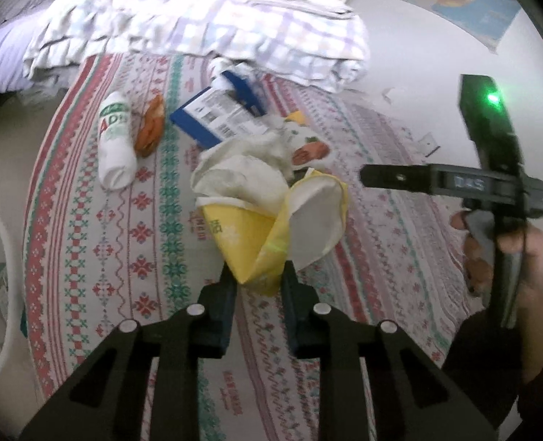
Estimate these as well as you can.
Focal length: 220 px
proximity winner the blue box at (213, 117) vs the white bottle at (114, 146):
The white bottle.
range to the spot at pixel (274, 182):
13.1 cm.
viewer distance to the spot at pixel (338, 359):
5.4 cm.
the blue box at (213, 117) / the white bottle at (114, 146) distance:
9.6 cm.
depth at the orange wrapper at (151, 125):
17.7 cm.
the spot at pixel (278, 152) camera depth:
15.0 cm.
